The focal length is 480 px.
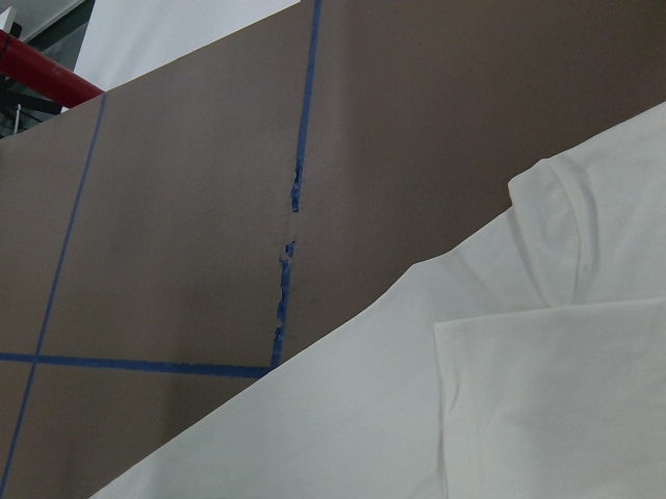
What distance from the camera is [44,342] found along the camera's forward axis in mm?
623

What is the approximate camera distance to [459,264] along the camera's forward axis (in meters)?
0.340

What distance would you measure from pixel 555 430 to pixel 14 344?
69.1 cm

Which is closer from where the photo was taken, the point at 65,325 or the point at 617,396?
the point at 617,396

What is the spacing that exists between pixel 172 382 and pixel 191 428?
55 mm

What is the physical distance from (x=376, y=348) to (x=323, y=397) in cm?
5.8

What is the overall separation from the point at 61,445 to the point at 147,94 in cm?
45.4

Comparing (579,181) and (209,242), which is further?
(209,242)

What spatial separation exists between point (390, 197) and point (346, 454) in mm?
199

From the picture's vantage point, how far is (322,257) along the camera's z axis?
411 millimetres

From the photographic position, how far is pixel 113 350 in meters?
0.534

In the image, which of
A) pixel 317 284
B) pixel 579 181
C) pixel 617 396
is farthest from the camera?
pixel 317 284

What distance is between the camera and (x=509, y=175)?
0.340 meters

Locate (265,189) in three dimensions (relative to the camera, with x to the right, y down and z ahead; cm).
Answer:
(-6.7, -5.7, 47.4)

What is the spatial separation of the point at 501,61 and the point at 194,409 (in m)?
0.395

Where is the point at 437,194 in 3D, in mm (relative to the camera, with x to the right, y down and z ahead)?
(79, -40, 367)

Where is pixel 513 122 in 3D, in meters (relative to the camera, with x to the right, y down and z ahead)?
(0.130, -0.092, 0.350)

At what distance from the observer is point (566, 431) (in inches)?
10.75

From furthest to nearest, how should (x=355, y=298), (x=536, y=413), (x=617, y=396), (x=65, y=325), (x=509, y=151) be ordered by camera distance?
(x=65, y=325)
(x=355, y=298)
(x=509, y=151)
(x=536, y=413)
(x=617, y=396)

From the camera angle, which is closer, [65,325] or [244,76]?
[244,76]

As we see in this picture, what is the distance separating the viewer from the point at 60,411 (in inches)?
21.92

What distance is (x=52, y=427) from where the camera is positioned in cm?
55.6

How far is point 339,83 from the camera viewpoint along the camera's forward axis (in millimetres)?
462
